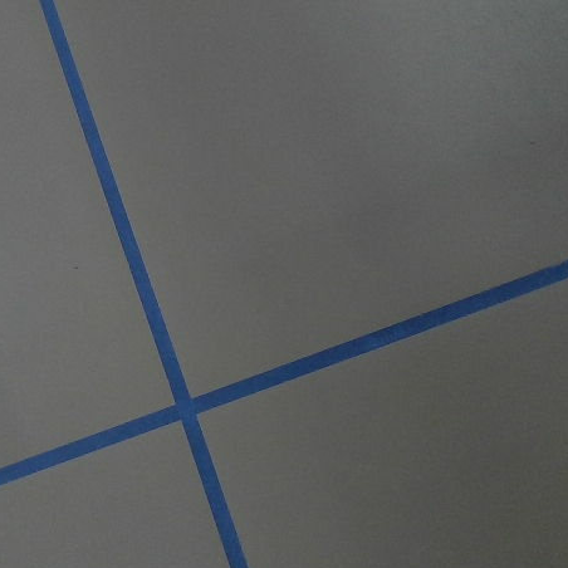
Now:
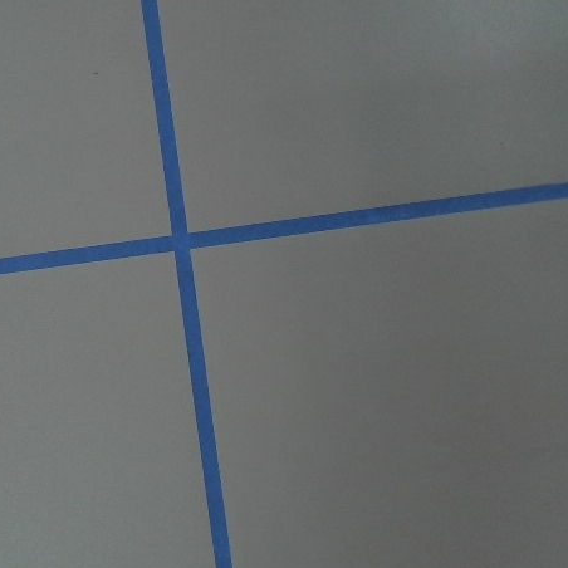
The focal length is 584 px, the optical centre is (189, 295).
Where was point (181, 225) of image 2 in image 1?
[183, 392]
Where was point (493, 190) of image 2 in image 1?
[489, 288]
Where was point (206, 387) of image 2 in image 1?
[244, 560]
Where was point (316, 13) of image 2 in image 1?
[266, 163]
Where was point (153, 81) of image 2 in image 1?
[129, 261]
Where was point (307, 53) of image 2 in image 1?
[266, 201]
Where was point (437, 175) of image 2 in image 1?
[427, 286]
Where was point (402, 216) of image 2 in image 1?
[402, 335]
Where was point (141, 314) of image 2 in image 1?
[161, 493]
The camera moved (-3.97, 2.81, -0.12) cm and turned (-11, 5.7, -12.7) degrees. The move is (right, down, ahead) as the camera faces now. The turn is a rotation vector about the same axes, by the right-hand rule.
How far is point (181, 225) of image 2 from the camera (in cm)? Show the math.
In image 1: (183, 392)
Lens distortion: small
Without the rotation = (183, 392) rotated by (11, -5.7, 12.7) degrees = (117, 270)
Parallax in x = 117 − 181 = -64 px
Pixels from centre = 117 − 189 = -72 px
Depth = (focal length × move right − pixels from centre × move ahead) / parallax = (584 × (-3.97) − (-72) × (-0.12)) / (-64) = (-2318.48 − 8.64) / (-64) = -2327.12 / (-64) = 36.4 cm
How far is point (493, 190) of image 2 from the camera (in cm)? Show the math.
In image 1: (489, 288)
Lens distortion: small
Without the rotation = (489, 288) rotated by (11, -5.7, 12.7) degrees = (428, 236)
Parallax in x = 428 − 493 = -65 px
Pixels from centre = 428 − 189 = 239 px
Depth = (focal length × move right − pixels from centre × move ahead) / parallax = (584 × (-3.97) − 239 × (-0.12)) / (-65) = (-2318.48 − (-28.68)) / (-65) = -2289.8 / (-65) = 35.2 cm
